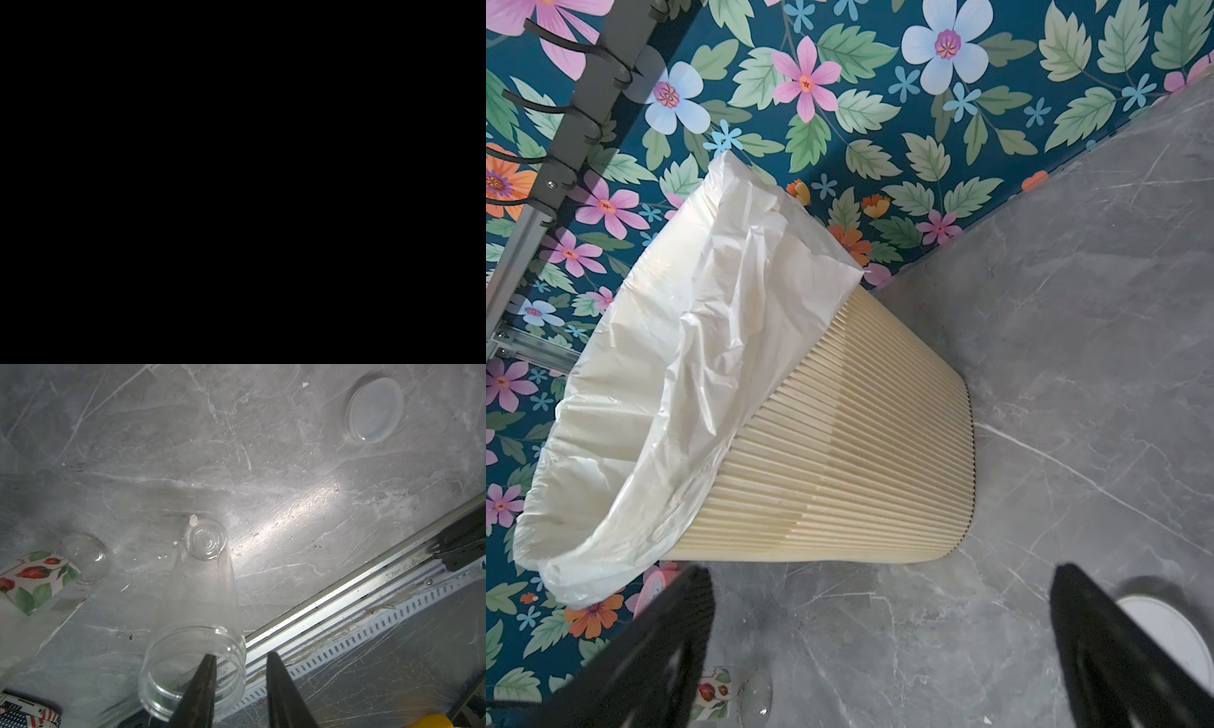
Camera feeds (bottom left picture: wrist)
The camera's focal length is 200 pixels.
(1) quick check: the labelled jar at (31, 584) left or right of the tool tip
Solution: Left
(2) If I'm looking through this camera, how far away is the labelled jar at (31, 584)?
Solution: 16.6cm
